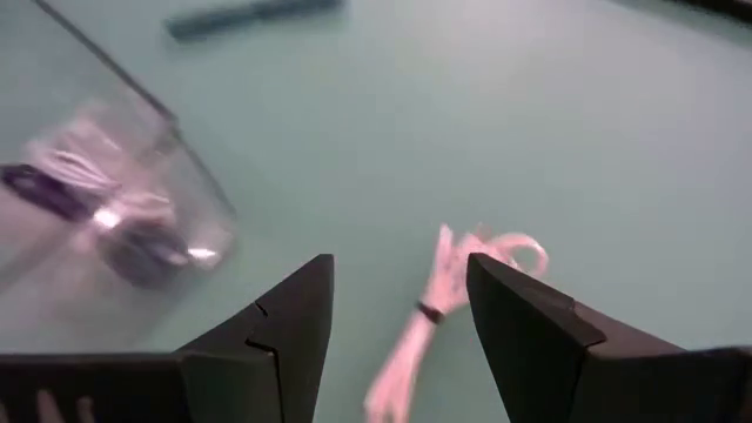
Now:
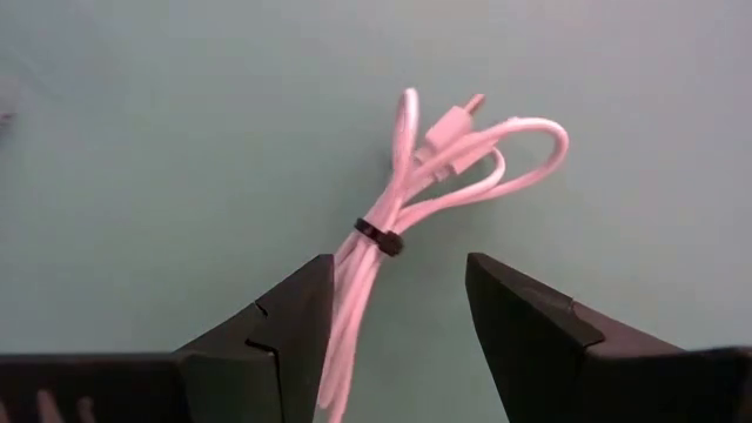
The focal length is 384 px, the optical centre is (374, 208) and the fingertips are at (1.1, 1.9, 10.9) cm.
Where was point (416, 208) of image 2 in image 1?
[450, 296]
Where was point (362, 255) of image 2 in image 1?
[415, 324]
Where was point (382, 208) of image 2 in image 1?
[429, 293]
